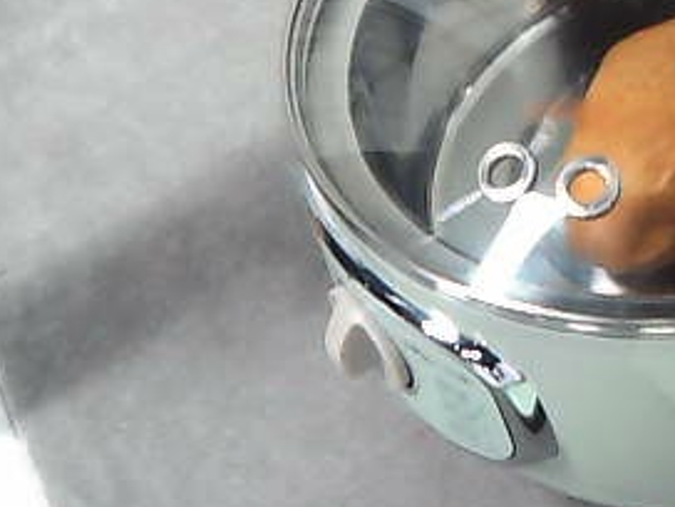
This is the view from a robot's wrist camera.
estimated depth of the spot at (383, 299): 0.32 m
estimated depth of the steamer at pixel (643, 379): 0.28 m
estimated depth of the orange-brown potato at pixel (668, 140): 0.34 m
estimated depth of the spot at (222, 456): 0.45 m
